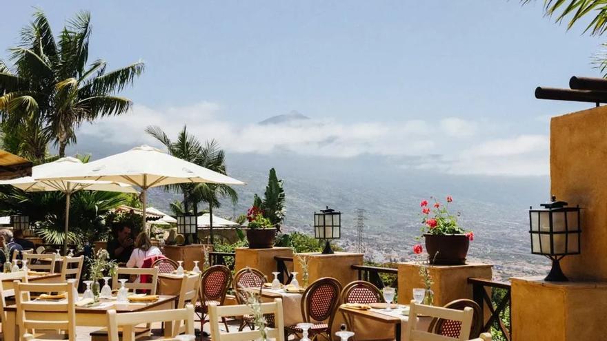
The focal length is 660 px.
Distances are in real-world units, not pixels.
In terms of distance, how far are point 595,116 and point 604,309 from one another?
1237 mm

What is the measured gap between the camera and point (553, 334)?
4.15 m

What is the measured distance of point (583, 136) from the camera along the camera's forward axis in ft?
14.5

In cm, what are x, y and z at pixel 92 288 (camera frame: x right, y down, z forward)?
(-191, 107, 596)

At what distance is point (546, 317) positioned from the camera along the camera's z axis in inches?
165

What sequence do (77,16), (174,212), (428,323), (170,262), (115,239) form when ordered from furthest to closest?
(174,212)
(77,16)
(115,239)
(170,262)
(428,323)

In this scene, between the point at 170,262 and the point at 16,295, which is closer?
the point at 16,295

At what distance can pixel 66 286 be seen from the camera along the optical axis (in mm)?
5184

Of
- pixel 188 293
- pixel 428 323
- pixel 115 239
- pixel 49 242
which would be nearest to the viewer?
pixel 428 323

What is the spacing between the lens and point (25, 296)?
545 cm

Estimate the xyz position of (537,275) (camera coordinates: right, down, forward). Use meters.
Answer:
(1.65, 0.74, 4.67)

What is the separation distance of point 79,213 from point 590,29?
13178 mm

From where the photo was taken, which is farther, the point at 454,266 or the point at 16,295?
the point at 454,266

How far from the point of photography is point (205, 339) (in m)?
8.42

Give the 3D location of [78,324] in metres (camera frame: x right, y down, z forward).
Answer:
(-1.86, 1.27, 5.45)

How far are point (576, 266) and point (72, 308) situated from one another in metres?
3.62

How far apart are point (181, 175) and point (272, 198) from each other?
82.3 ft

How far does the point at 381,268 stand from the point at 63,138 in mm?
17008

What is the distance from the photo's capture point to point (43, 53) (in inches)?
905

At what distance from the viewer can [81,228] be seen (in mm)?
15812

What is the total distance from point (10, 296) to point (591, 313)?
526 cm

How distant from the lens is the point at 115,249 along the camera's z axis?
10883 millimetres

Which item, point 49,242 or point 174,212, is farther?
point 174,212
